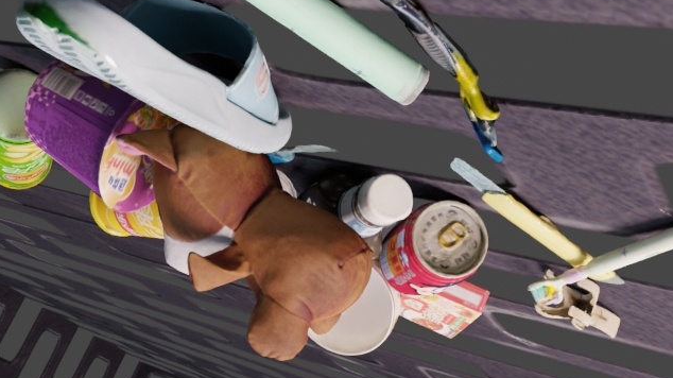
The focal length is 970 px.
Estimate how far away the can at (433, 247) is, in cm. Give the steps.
Opposite edges: (381, 247), (488, 247)
Real size parallel to the image plane ≈ 8.5 cm
Apparent size = 488 - 381 = 107 px
Distance from the camera = focal length * real size / apparent size = 970 * 8.5 / 107 = 77.1 cm
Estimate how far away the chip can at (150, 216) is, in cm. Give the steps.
Opposite edges: (91, 216), (295, 193)
Real size parallel to the image plane ≈ 18.3 cm
Apparent size = sqrt((295 - 91)^2 + (216 - 193)^2) = 205 px
Distance from the camera = focal length * real size / apparent size = 970 * 18.3 / 205 = 86.6 cm
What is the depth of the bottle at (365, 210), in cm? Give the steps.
Opposite edges: (304, 193), (379, 252)
Real size parallel to the image plane ≈ 7.7 cm
Apparent size = sqrt((379 - 304)^2 + (252 - 193)^2) = 95 px
Distance from the camera = focal length * real size / apparent size = 970 * 7.7 / 95 = 78.6 cm
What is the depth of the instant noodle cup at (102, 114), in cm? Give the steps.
Opposite edges: (26, 99), (151, 169)
Real size parallel to the image plane ≈ 11.2 cm
Apparent size = sqrt((151 - 26)^2 + (169 - 99)^2) = 143 px
Distance from the camera = focal length * real size / apparent size = 970 * 11.2 / 143 = 76.0 cm
